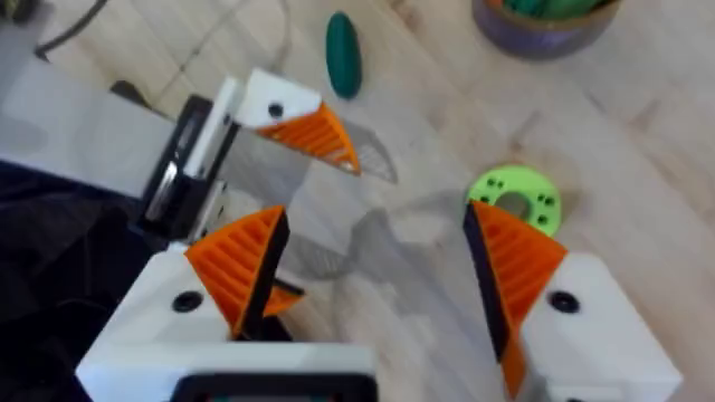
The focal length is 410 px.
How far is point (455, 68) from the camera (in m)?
0.429
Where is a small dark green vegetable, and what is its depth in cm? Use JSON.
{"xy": [343, 53], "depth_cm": 41.8}
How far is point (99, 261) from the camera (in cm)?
137.3
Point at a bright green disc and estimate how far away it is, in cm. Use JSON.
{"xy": [514, 200], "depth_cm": 41.4}
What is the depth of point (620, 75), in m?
0.402
